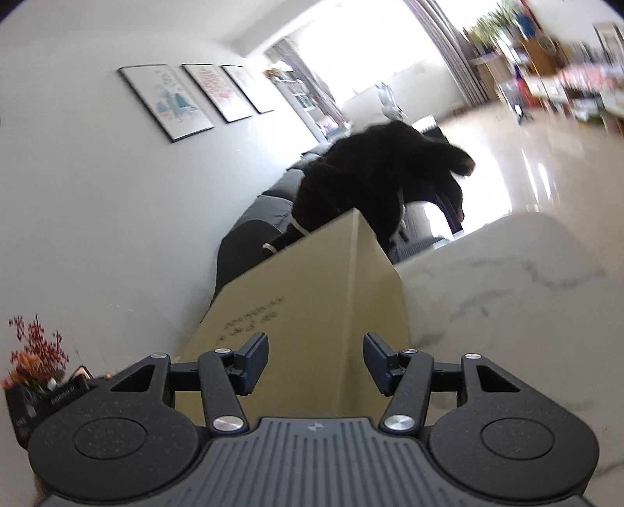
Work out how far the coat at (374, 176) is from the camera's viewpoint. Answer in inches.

I'd estimate 32.8 inches.

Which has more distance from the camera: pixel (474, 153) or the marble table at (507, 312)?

Pixel (474, 153) is deeper.

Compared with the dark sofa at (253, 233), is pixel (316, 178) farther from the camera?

no

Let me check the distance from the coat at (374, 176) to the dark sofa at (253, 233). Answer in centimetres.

~57.3 centimetres

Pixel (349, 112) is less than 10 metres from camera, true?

yes

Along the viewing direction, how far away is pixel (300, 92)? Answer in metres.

Roughly 3.575 metres from the viewpoint.

